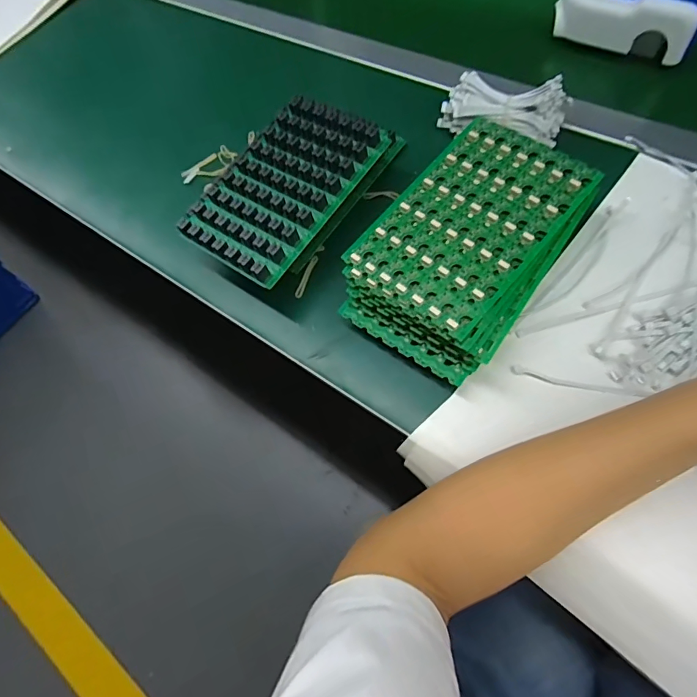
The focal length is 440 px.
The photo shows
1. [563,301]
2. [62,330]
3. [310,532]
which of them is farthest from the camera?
[62,330]

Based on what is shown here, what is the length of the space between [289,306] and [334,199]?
107 mm

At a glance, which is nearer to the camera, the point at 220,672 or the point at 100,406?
the point at 220,672

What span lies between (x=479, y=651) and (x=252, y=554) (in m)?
0.766

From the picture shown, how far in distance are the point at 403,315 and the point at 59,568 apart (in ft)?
3.918

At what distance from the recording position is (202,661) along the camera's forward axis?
980 mm

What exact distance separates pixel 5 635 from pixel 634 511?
173.4 cm

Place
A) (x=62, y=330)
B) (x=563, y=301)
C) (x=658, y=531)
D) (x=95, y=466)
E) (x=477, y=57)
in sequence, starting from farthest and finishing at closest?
(x=62, y=330) → (x=95, y=466) → (x=477, y=57) → (x=563, y=301) → (x=658, y=531)

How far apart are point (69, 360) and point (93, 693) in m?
0.844

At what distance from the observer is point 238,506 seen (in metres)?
1.117

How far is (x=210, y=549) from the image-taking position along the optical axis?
3.593 feet

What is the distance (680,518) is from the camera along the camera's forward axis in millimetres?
308

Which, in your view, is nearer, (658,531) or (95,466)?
(658,531)

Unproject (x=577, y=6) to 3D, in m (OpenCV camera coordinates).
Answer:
(0.241, -0.361, 0.468)

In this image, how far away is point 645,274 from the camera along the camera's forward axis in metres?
0.373

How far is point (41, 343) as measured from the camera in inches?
53.31

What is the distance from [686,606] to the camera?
288mm

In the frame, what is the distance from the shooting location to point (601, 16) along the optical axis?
1.505 ft

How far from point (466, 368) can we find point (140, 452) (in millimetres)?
1109

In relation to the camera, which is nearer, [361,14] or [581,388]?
[581,388]

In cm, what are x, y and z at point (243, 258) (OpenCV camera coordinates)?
(-9.1, -7.8, 38.3)

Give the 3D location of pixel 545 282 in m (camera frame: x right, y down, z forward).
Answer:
(0.171, -0.057, 0.384)

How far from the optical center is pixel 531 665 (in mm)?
410
